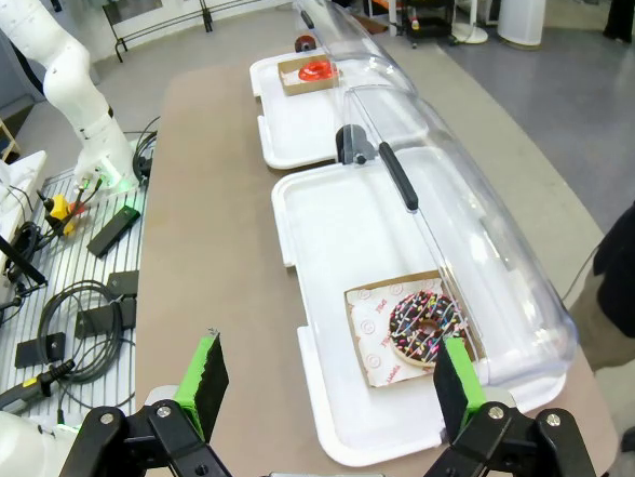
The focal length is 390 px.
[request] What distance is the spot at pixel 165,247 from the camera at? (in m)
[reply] 0.625
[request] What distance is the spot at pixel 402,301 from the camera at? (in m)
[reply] 0.473
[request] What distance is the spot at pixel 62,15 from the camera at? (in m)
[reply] 2.334
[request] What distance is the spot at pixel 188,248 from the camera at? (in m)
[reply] 0.616
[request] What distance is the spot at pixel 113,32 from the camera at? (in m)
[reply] 2.869
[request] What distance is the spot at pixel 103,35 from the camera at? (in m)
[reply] 2.849
